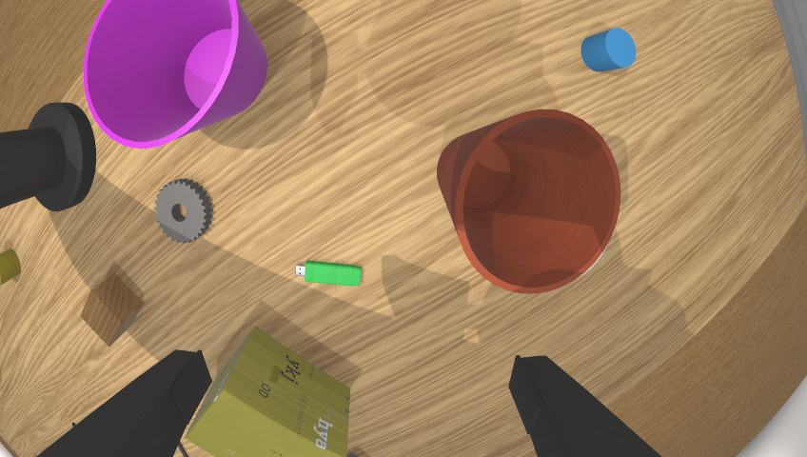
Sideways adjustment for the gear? Left by 143 mm.
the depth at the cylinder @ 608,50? 180 mm.
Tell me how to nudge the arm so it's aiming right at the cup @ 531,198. Right by 93 mm and up by 13 mm.
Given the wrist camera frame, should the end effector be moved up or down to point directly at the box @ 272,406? Down.
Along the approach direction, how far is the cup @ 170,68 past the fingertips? 139 mm.
